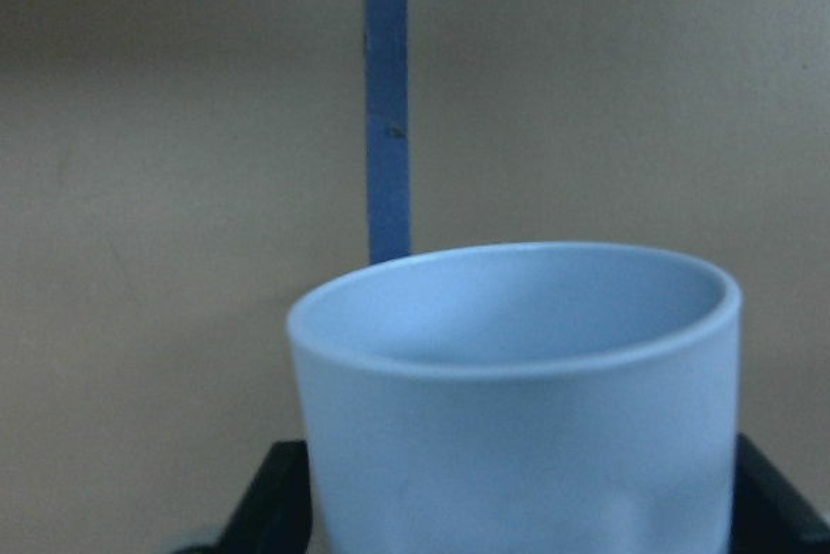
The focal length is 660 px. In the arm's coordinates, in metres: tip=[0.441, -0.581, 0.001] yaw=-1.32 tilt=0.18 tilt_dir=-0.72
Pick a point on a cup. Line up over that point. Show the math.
Cup: at (530, 397)
Spot straight below the gripper: (505, 452)
Gap right in the picture ≈ -0.004 m
Gap up in the picture ≈ 0.026 m
Picture right, in the arm's axes = (cos(yaw), sin(yaw)) = (cos(-1.32), sin(-1.32)) = (0.248, -0.969)
Picture up, in the arm's axes = (-sin(yaw), cos(yaw)) = (0.969, 0.248)
Move = gap right * picture right + gap up * picture up = -0.004 * (0.248, -0.969) + 0.026 * (0.969, 0.248) = (0.024, 0.010) m
Target = tip + move = (0.441, -0.581) + (0.024, 0.010) = (0.465, -0.571) m
Length of the move = sqrt(0.024^2 + 0.010^2) = 0.026 m
Already lined up (within 0.02 m)? 0.026 >= 0.02, so no
